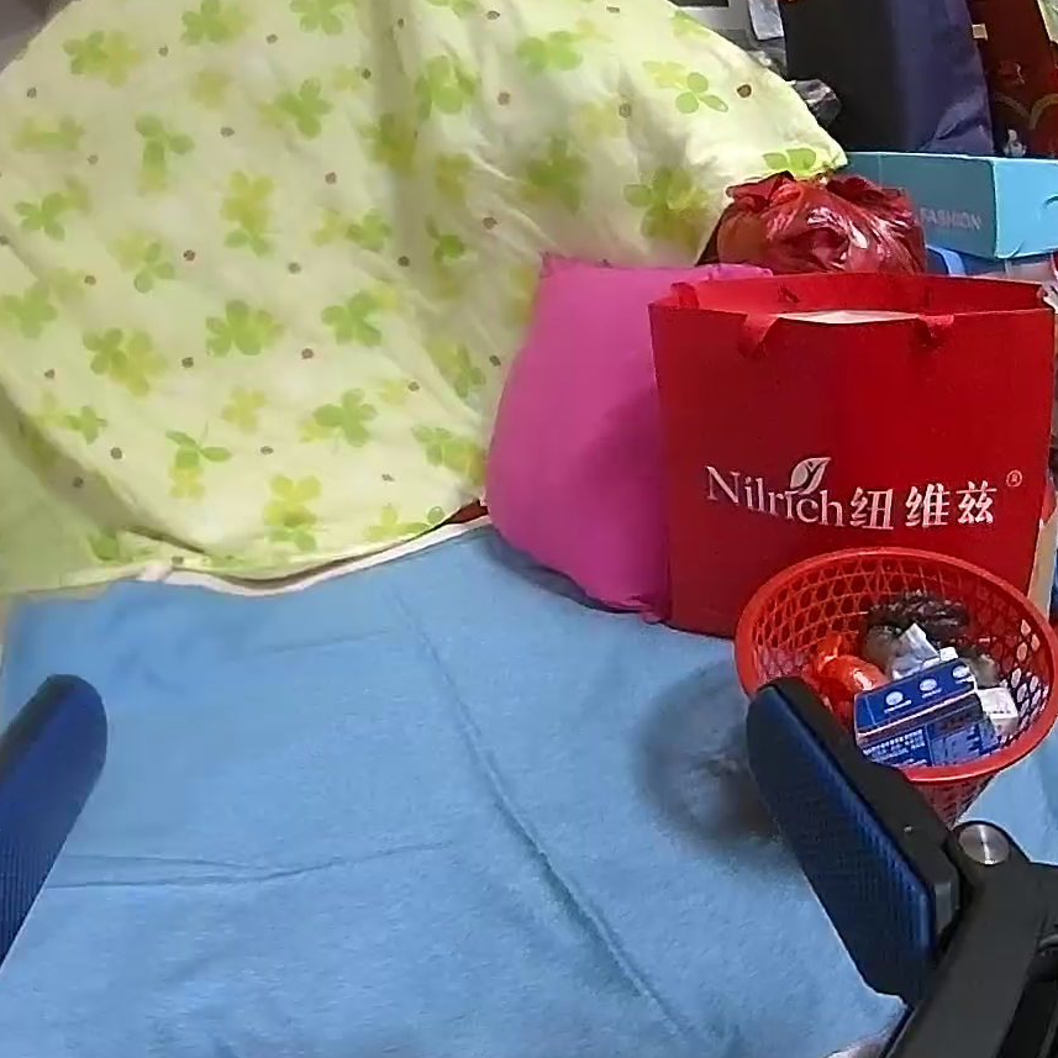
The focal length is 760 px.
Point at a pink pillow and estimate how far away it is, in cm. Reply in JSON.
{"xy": [577, 438], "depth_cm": 79.1}
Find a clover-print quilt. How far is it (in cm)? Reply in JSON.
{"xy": [220, 261], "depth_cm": 119.0}
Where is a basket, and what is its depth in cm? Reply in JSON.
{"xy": [824, 595], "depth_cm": 52.5}
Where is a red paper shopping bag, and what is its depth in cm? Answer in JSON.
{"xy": [830, 411], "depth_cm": 49.9}
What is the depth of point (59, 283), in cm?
112.2
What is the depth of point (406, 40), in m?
1.042
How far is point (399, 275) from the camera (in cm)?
123.6
